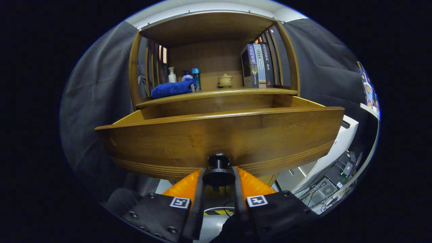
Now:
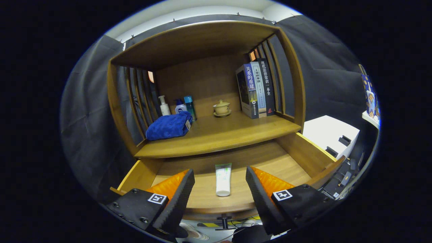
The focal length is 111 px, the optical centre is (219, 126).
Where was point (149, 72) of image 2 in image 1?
[164, 48]
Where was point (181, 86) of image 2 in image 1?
[190, 62]
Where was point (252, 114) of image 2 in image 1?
[253, 83]
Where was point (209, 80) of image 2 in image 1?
[217, 58]
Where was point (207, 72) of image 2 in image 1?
[215, 51]
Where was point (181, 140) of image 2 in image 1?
[185, 94]
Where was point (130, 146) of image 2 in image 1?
[135, 96]
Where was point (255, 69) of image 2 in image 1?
[257, 48]
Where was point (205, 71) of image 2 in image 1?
[214, 51]
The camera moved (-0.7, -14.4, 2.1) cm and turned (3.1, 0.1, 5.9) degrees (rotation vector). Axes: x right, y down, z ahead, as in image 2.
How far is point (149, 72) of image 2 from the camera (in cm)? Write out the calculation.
Match in image 1: (164, 48)
Lens distortion: too large to triangulate
Depth by eye ≈ 43.8 cm
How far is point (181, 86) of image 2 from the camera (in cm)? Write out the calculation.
Match in image 1: (190, 62)
Lens distortion: too large to triangulate
Depth by eye ≈ 53.7 cm
